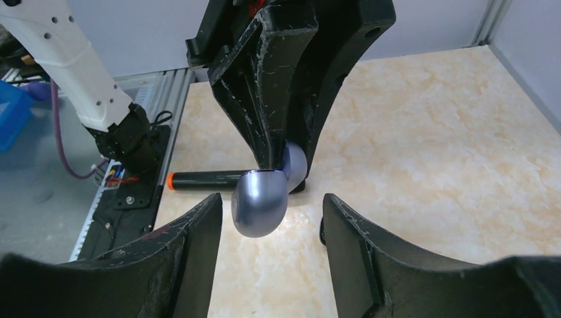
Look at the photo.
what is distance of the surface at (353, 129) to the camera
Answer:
0.552m
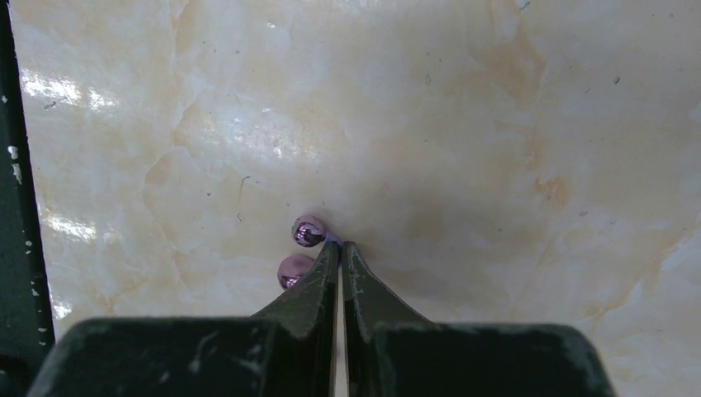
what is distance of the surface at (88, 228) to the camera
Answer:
0.162m
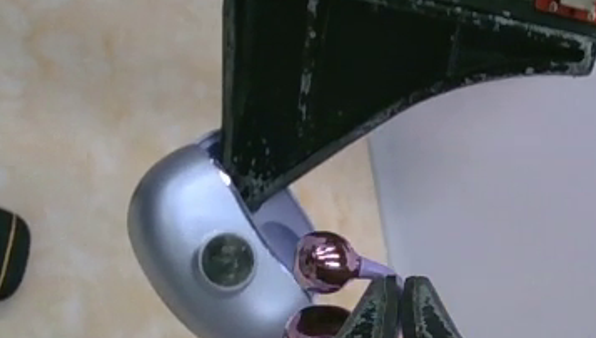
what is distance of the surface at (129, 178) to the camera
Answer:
0.526m
